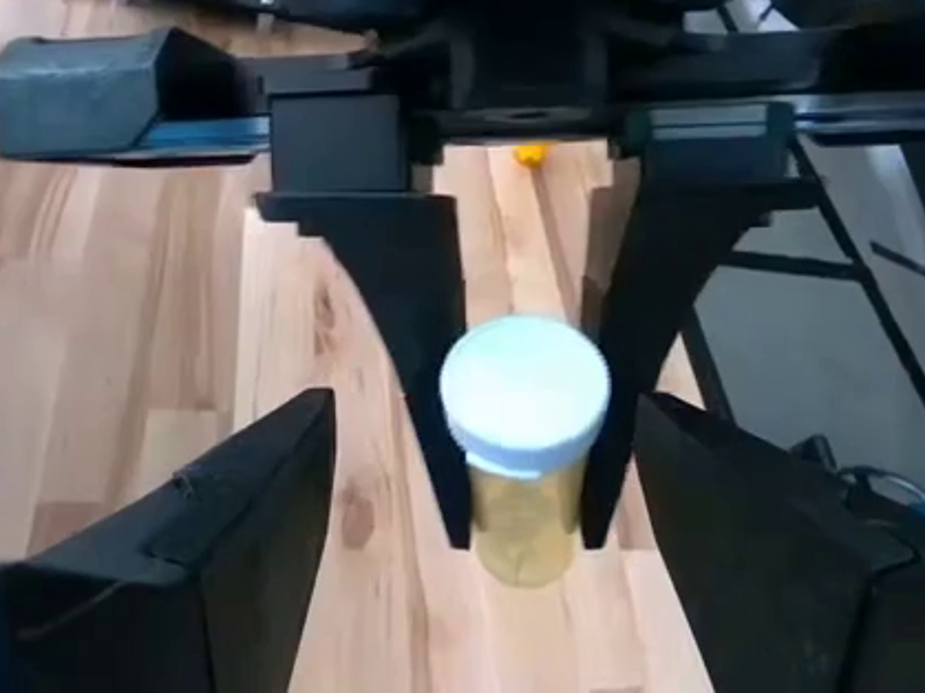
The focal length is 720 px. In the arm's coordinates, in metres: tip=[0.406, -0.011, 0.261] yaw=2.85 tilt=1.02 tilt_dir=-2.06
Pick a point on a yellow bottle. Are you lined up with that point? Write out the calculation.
Yellow bottle: pixel (524, 457)
Where the gripper would land, going straight down: (501, 426)
Error right in the picture: about 0.004 m
Error up in the picture: about -0.005 m
Picture right, in the arm's axes = (cos(yaw), sin(yaw)) = (cos(2.85), sin(2.85)) = (-0.958, 0.287)
Picture up, in the arm's axes = (-sin(yaw), cos(yaw)) = (-0.287, -0.958)
Move = error right * picture right + error up * picture up = 0.004 * (-0.958, 0.287) + (-0.005) * (-0.287, -0.958) = (-0.002, 0.006) m
New position = tip + move = (0.406, -0.011) + (-0.002, 0.006) = (0.404, -0.005) m
Length of the move = sqrt((-0.002)^2 + 0.006^2) = 0.006 m
Lined up (within 0.02 m)? 0.006 < 0.02, so yes
